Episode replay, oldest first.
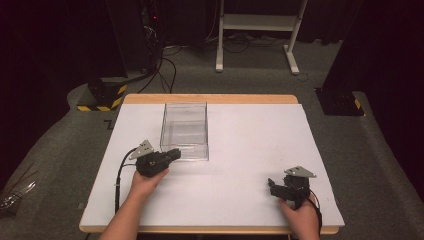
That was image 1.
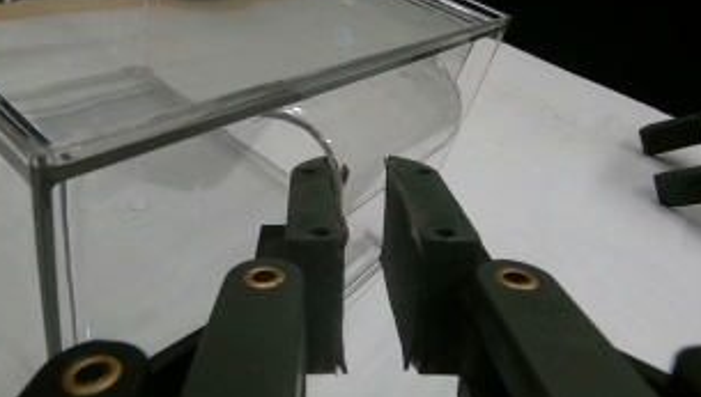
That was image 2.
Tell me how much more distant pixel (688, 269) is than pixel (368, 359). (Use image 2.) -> 11.2 cm
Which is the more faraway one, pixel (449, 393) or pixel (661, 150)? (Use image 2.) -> pixel (661, 150)
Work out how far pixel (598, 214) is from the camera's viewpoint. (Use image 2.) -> 32.8 cm
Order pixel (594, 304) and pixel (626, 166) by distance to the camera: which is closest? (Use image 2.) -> pixel (594, 304)
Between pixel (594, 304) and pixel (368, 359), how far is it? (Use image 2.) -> 13.1 cm
